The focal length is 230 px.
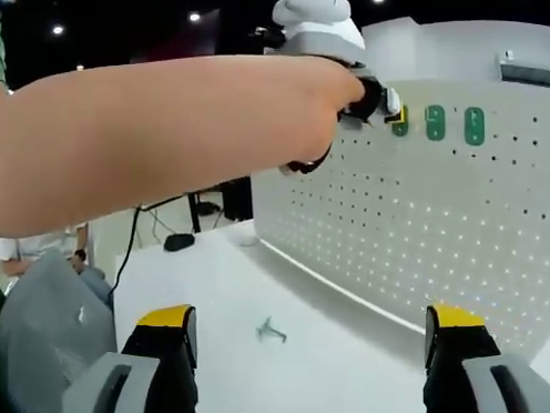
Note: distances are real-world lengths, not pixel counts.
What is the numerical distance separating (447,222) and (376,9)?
318.2 cm

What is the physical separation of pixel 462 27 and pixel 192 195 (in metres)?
3.034

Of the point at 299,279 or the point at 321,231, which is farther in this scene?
the point at 299,279

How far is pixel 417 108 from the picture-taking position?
23.5cm

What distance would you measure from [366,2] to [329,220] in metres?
3.138

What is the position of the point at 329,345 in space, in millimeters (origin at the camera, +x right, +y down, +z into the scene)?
(75, 210, 301)

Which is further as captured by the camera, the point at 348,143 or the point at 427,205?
the point at 348,143

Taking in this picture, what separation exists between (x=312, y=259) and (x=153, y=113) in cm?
45.1

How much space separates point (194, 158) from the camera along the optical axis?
9.2 cm

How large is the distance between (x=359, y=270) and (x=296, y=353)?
0.179m

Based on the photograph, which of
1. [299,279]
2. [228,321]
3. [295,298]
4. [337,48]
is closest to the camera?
[337,48]

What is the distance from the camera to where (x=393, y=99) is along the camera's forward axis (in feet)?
0.560

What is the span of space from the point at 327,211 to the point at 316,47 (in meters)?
0.313

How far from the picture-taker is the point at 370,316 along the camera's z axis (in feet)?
1.133

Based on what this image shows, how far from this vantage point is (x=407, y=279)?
29.8 centimetres

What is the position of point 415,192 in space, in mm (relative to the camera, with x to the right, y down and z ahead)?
(181, -17, 266)

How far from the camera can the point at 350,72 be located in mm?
148

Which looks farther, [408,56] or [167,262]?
[408,56]

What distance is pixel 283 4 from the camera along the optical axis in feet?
0.424

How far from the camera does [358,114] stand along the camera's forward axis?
176 millimetres

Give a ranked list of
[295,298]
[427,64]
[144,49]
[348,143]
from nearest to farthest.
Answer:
[348,143], [295,298], [144,49], [427,64]

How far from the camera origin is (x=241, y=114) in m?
0.093

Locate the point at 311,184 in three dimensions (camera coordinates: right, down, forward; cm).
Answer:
(6.8, -4.1, 43.8)
